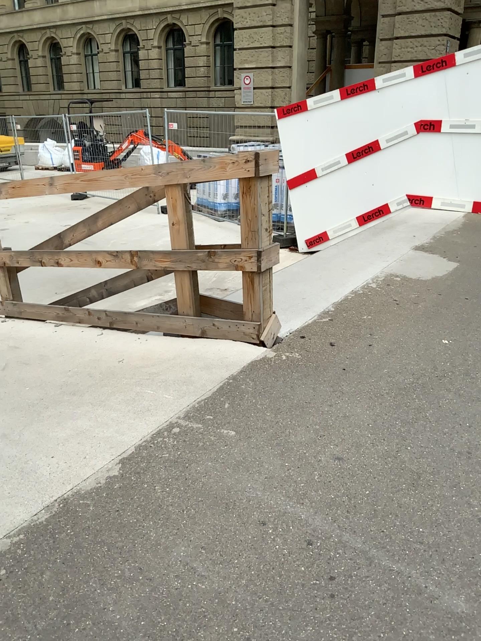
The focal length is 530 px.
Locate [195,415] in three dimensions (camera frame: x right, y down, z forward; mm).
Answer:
(-216, 454, 2490)

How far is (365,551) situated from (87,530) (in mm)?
941

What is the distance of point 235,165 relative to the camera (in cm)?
288

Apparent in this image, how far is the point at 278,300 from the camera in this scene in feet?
12.5

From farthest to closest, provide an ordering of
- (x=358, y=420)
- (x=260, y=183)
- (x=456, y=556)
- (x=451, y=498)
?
(x=260, y=183), (x=358, y=420), (x=451, y=498), (x=456, y=556)

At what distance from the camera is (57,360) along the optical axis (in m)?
3.31

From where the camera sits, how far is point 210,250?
3148 mm

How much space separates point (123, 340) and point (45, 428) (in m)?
1.16

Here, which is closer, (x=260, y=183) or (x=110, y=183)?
(x=260, y=183)

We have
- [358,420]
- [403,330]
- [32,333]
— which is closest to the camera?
[358,420]

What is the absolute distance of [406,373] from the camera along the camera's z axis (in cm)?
288

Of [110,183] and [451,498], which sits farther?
[110,183]

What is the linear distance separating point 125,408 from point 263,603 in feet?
4.09

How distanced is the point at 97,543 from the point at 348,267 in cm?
333

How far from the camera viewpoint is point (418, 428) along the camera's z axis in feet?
7.92

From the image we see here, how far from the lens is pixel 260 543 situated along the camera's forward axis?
5.87 ft

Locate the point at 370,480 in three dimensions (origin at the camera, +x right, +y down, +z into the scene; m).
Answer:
(0.51, 0.63, 2.08)

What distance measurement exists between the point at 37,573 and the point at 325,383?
63.2 inches

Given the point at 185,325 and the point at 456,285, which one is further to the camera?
the point at 456,285

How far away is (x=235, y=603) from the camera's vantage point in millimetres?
1575

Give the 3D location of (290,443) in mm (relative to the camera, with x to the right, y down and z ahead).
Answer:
(212, 538, 2301)

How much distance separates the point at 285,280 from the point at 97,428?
7.38ft

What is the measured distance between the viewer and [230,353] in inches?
122
